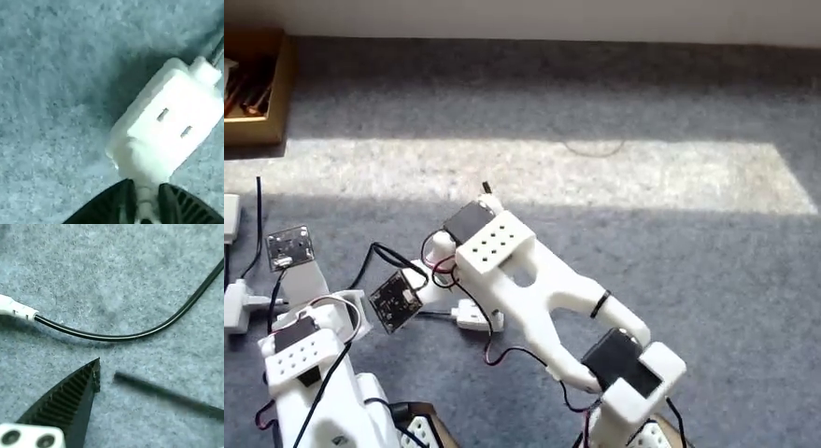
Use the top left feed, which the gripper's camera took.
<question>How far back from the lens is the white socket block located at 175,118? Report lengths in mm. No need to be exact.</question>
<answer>Approximately 122 millimeters</answer>
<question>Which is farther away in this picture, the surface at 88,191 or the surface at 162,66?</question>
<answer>The surface at 88,191</answer>
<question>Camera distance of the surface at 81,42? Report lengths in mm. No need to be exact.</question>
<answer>Approximately 142 millimeters</answer>
